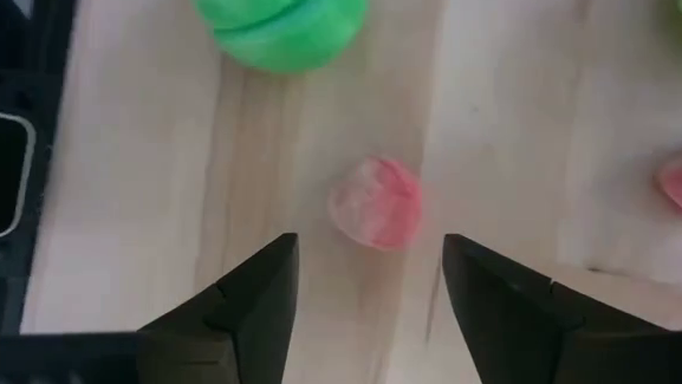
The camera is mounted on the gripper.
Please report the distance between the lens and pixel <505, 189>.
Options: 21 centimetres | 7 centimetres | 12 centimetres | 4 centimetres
12 centimetres
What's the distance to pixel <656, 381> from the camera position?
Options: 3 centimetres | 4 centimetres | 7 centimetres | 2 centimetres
4 centimetres
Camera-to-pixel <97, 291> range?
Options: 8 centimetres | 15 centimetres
15 centimetres
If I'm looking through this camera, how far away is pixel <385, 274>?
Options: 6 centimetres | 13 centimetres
13 centimetres
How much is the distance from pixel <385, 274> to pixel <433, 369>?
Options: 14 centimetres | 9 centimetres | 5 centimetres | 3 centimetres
3 centimetres
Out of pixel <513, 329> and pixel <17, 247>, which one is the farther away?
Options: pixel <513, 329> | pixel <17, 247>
pixel <17, 247>
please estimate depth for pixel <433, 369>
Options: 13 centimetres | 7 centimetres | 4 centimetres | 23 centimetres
13 centimetres
